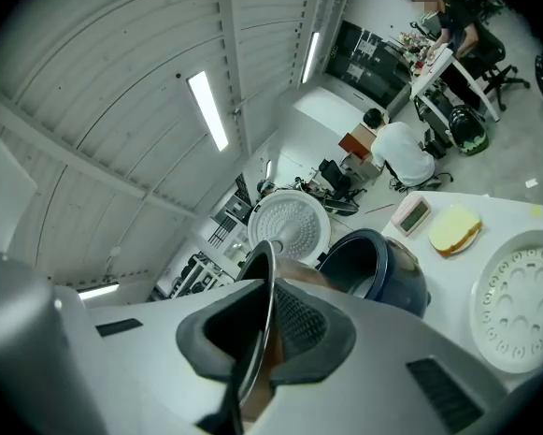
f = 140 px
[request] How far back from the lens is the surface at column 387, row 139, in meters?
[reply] It's 0.953 meters away.
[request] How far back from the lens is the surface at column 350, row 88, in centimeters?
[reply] Its depth is about 304.3 centimeters.
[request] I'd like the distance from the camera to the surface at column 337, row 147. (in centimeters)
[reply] Depth: 294.1 centimeters.
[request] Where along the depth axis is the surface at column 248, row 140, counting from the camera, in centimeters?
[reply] I'd say 284.2 centimeters.
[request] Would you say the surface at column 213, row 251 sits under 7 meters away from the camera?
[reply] yes
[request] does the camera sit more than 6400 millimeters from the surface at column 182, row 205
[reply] no
